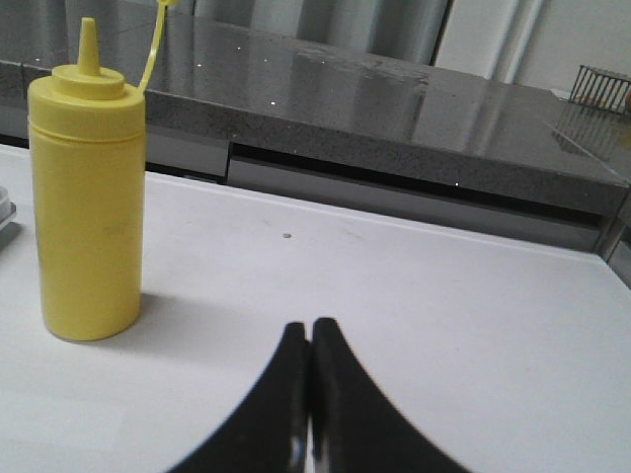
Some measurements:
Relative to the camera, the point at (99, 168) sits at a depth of 28 cm.
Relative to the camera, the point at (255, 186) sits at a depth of 60 cm.
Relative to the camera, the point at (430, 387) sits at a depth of 36 cm.
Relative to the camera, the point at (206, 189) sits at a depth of 57 cm.
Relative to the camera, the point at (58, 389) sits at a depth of 30 cm.
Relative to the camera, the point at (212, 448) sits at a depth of 7 cm.
